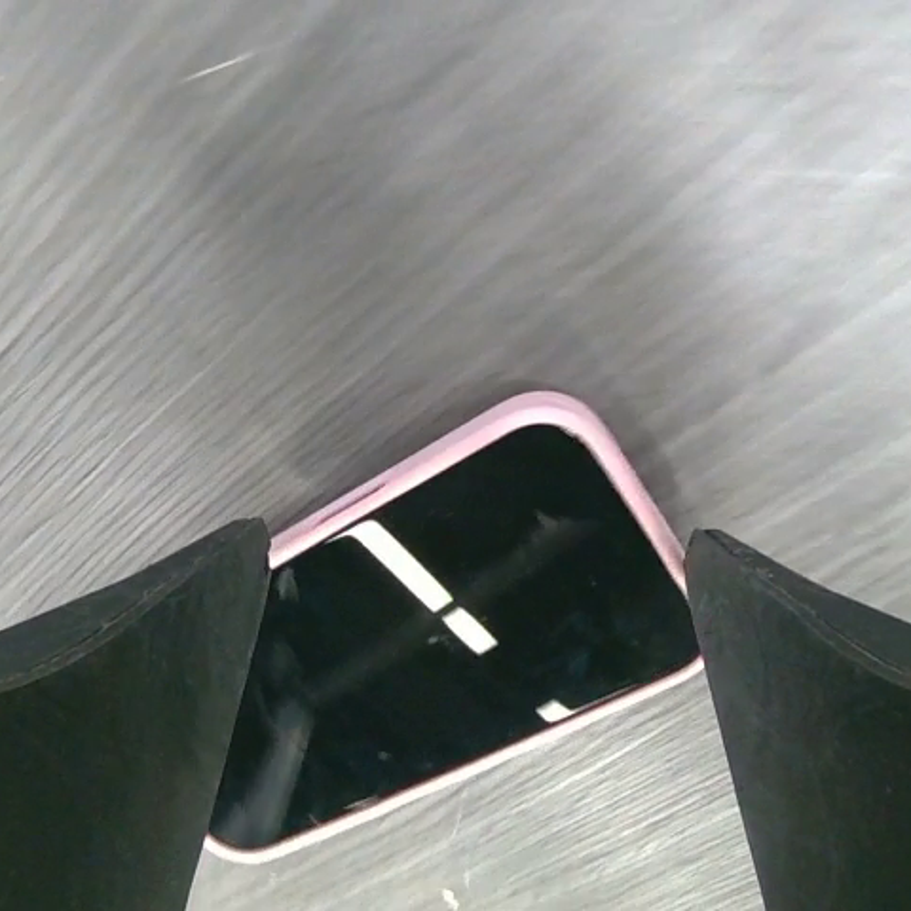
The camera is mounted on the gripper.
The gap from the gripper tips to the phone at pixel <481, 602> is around 1.7 cm.
